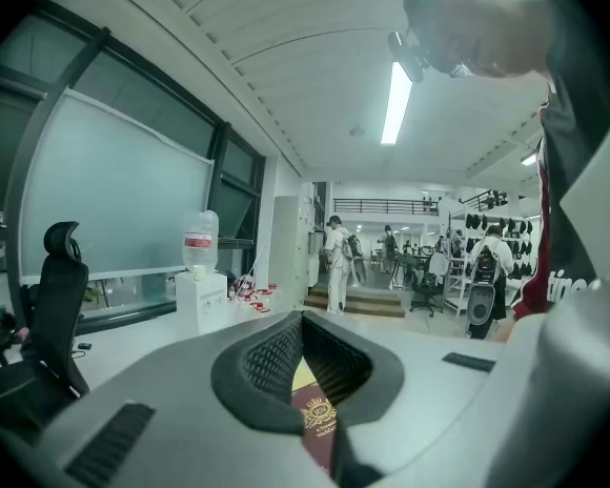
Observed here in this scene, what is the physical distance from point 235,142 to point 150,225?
159.4 cm

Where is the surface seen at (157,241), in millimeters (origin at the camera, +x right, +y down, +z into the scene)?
(-1298, -9, 1089)

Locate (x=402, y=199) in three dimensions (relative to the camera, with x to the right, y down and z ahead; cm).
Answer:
(397.9, -178.5, 582.6)

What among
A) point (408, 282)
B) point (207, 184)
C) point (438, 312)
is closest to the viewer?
point (207, 184)

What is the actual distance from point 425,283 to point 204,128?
4348mm

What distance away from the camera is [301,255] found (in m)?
2.437

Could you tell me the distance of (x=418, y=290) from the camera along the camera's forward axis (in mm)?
2829

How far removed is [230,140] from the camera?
1829 millimetres

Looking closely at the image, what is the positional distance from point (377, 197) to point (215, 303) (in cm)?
662.9

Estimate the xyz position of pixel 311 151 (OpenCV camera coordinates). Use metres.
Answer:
(0.140, -1.718, 2.709)

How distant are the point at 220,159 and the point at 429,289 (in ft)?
13.170

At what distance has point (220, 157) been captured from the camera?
5.051ft

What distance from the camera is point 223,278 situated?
3.742ft

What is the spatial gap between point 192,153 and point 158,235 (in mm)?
907

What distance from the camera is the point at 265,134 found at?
191.5 cm

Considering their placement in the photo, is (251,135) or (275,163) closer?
(251,135)

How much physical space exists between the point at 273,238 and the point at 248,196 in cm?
76.2

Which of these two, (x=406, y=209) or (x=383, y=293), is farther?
(x=406, y=209)

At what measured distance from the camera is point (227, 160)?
1.878 m

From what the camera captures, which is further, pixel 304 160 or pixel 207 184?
pixel 304 160

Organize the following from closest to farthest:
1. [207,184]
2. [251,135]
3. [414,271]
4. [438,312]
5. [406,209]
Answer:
[207,184] < [251,135] < [438,312] < [414,271] < [406,209]

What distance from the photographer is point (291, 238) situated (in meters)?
2.254

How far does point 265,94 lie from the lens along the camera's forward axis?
1.408m
